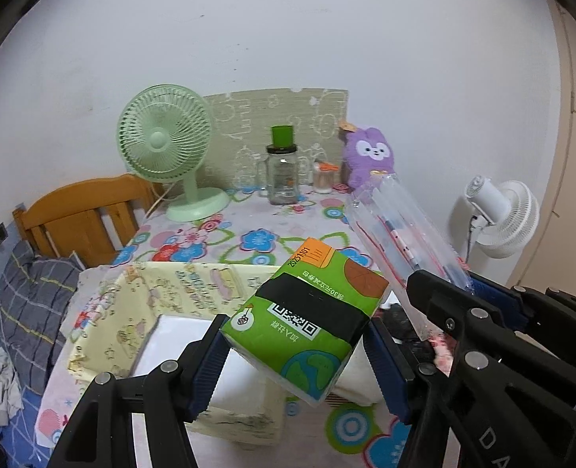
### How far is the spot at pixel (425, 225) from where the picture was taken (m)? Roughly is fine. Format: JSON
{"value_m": 0.12}

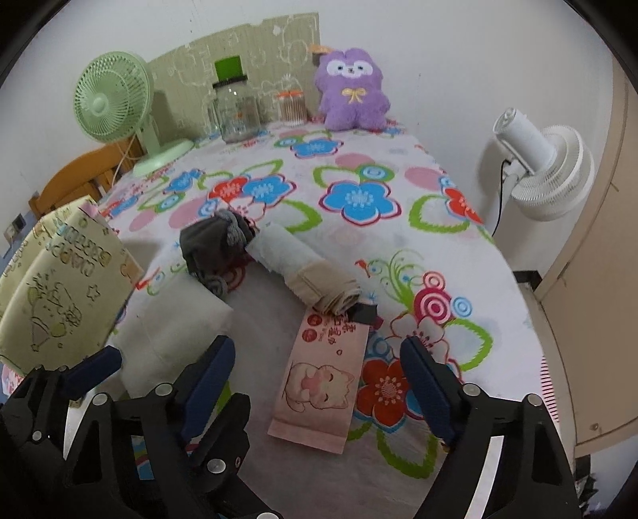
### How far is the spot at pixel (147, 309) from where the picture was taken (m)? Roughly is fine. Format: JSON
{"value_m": 0.14}

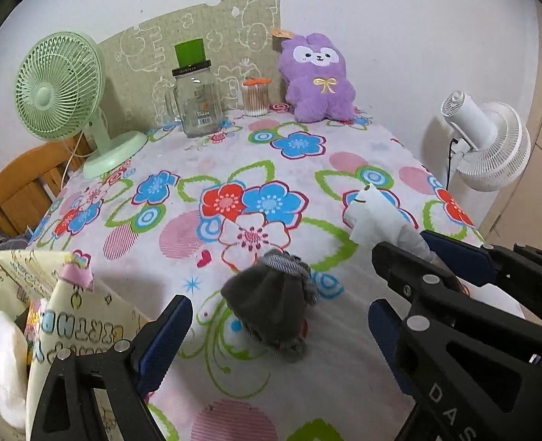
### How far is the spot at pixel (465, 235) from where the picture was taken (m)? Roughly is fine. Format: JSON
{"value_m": 0.19}

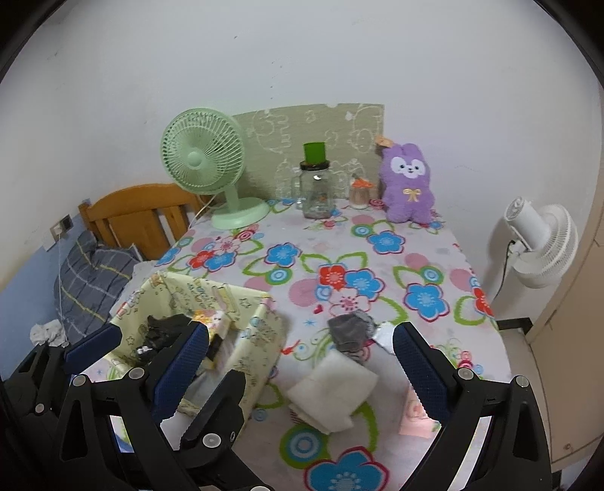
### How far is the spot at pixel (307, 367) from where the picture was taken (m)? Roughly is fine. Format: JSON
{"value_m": 0.27}

